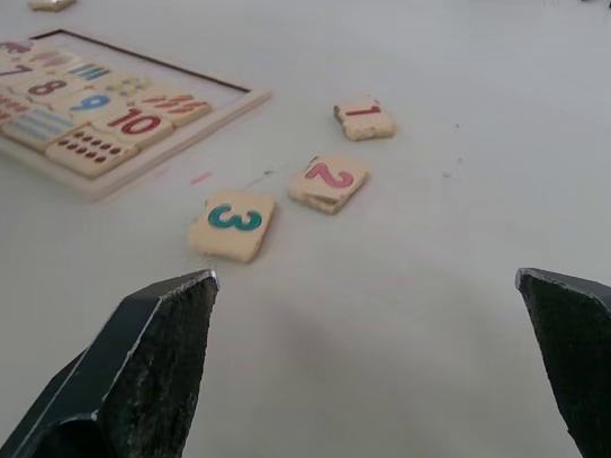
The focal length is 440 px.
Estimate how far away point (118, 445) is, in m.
0.058
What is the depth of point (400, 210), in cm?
18.8
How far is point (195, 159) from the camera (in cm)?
21.2
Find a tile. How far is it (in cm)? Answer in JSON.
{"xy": [231, 227], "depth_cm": 17.2}
